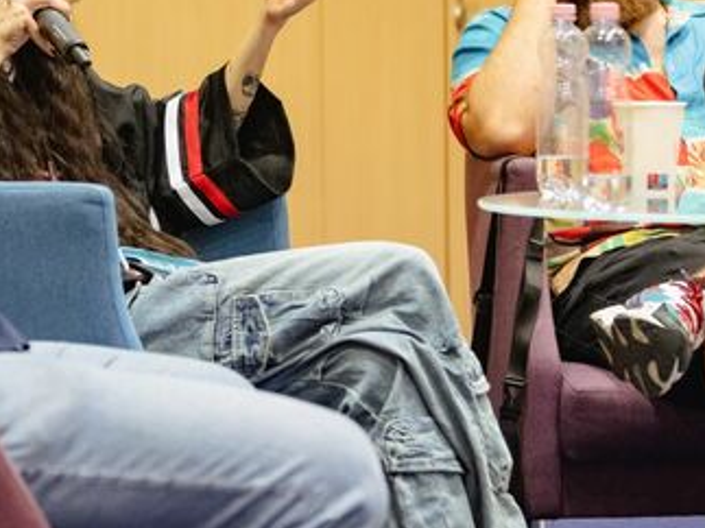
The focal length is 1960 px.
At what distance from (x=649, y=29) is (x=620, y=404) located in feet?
2.92

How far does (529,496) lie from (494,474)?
29 cm

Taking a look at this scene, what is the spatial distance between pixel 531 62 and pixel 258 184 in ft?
1.70

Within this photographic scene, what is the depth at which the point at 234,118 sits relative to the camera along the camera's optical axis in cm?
310

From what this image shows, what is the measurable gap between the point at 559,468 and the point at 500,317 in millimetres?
251

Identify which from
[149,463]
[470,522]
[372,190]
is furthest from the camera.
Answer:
[372,190]

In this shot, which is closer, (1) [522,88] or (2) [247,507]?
(2) [247,507]

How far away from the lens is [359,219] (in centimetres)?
548

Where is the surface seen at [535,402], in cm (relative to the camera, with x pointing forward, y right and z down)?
(286, 26, 20)

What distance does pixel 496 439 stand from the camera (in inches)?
103

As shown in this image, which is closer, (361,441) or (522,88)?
(361,441)

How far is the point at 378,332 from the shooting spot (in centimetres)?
260

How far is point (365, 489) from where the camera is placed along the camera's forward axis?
6.10 feet

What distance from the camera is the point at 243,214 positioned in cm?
310

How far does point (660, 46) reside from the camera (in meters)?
3.47

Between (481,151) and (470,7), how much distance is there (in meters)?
2.58

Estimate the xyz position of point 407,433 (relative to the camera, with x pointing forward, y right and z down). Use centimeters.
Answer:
(255, 7, 22)

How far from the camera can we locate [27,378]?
1.77 metres

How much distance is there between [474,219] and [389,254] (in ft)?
1.91

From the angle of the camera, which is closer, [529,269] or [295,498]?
[295,498]

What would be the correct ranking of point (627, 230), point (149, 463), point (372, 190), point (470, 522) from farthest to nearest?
point (372, 190) → point (627, 230) → point (470, 522) → point (149, 463)

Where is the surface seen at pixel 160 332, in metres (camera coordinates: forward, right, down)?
(2.68, -0.26, 0.09)

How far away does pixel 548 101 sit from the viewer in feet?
8.95
